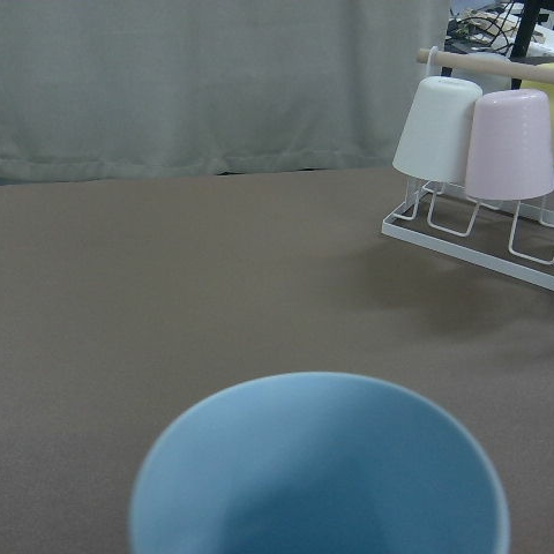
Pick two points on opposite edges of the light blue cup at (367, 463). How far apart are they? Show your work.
Real size ≈ 9.3 cm
Opposite edges: (143, 463), (491, 463)
Size in the image = 491 - 143 = 348 px
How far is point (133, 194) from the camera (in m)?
0.665
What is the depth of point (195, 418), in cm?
16.1
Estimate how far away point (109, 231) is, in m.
0.593
